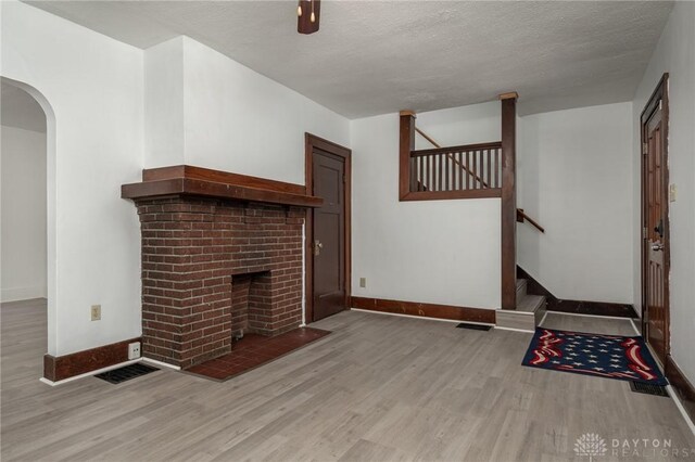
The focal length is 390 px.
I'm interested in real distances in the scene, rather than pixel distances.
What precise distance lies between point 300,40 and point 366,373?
2.62m

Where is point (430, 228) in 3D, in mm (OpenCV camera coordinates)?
(1028, -34, 4855)

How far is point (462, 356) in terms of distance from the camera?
3.35 meters

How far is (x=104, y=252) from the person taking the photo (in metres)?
3.02

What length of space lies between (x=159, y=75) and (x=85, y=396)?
2.43 m

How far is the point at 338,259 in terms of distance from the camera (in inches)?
202

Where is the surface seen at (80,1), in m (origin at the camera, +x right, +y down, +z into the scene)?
(-1.75, -1.51, 2.58)

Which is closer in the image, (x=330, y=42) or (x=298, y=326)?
(x=330, y=42)

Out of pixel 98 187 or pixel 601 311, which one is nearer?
pixel 98 187

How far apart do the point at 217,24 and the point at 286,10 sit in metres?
0.57

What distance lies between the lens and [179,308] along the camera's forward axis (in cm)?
300

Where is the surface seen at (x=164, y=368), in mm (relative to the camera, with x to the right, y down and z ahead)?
(-1411, 1059, 3027)

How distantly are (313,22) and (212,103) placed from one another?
1684 millimetres

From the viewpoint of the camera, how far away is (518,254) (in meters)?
5.43

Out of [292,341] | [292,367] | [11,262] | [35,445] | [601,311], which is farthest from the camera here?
[11,262]

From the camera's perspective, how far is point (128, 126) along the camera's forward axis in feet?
10.5

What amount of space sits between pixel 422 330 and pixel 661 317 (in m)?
2.05

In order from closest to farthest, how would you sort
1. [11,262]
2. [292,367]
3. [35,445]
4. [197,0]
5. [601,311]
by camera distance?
[35,445], [197,0], [292,367], [601,311], [11,262]

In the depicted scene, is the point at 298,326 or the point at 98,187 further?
the point at 298,326

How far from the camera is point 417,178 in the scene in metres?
5.06

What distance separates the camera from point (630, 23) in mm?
2818

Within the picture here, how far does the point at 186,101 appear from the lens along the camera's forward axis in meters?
3.06

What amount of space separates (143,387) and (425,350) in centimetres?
224
